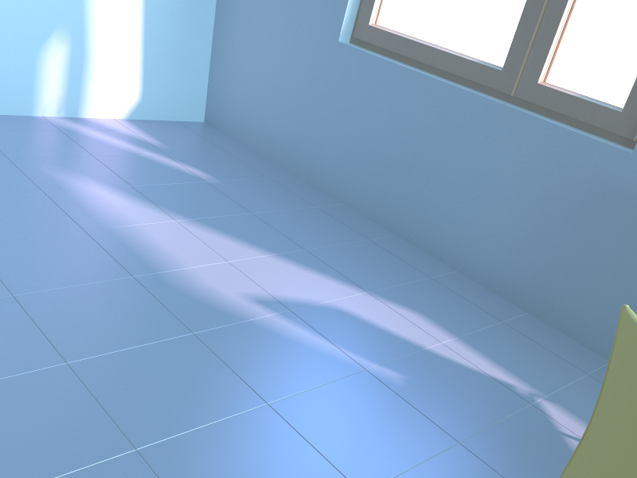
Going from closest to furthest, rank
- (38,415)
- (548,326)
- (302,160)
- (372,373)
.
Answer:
(38,415), (372,373), (548,326), (302,160)

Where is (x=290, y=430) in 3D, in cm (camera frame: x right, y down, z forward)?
(-7, 48, 173)

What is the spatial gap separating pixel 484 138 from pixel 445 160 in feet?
0.68

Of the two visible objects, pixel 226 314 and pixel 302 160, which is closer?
pixel 226 314

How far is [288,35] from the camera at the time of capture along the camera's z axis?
3.55 metres

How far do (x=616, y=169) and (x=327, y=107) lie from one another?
1434 millimetres

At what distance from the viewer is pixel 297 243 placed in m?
2.81

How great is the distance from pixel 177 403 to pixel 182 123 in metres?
2.54

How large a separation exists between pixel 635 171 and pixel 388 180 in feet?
3.56

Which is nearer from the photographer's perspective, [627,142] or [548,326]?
[627,142]

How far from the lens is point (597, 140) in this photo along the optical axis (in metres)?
2.49

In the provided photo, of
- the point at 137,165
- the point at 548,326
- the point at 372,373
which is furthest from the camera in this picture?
the point at 137,165

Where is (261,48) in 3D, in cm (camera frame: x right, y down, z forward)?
(-30, -102, 370)

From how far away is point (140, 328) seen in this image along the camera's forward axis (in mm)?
1976

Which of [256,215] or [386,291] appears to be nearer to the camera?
[386,291]

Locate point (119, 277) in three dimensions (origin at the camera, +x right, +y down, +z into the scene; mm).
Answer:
(-638, 123, 2209)

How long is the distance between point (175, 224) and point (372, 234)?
0.91 metres

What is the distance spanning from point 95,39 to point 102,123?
42 centimetres

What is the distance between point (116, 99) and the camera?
3.70 metres

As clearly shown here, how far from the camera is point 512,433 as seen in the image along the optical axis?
1966 mm

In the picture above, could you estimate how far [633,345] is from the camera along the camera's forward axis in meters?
1.07

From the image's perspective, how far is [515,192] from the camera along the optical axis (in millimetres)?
2736

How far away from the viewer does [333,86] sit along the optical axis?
11.0ft
